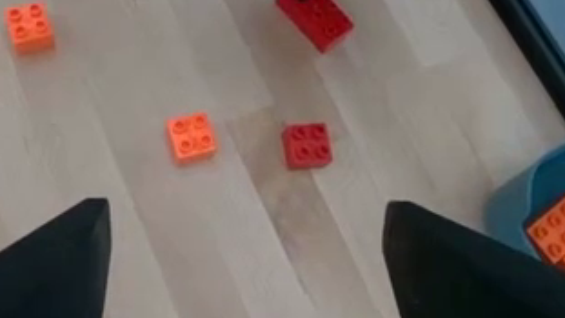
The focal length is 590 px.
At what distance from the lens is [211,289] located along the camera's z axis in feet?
1.417

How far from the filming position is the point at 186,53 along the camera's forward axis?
484mm

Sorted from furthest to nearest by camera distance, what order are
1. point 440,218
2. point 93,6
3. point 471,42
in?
1. point 471,42
2. point 93,6
3. point 440,218

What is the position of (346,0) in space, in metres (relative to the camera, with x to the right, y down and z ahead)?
(0.056, -0.143, 0.543)

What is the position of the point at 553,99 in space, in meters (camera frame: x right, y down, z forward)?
(0.239, -0.055, 0.568)

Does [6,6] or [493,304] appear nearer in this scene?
[493,304]

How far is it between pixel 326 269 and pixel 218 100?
0.516 ft

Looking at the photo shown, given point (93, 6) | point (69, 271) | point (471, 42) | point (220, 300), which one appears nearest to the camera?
point (69, 271)

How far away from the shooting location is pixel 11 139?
42.2cm

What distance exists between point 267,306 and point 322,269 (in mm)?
51

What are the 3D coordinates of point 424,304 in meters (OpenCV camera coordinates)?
(0.022, 0.023, 0.098)

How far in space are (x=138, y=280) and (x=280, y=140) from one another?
158mm

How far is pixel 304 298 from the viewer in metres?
0.450

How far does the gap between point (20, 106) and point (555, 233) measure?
1.415 ft

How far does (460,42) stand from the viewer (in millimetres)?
561

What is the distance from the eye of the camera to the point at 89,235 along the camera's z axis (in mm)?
86

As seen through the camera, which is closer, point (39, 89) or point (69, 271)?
point (69, 271)

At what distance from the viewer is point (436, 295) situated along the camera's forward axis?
9.5 cm

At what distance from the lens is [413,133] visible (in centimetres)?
51.9

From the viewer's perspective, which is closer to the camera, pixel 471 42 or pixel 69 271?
pixel 69 271

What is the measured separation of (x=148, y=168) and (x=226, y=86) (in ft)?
0.316

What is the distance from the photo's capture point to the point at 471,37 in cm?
56.6
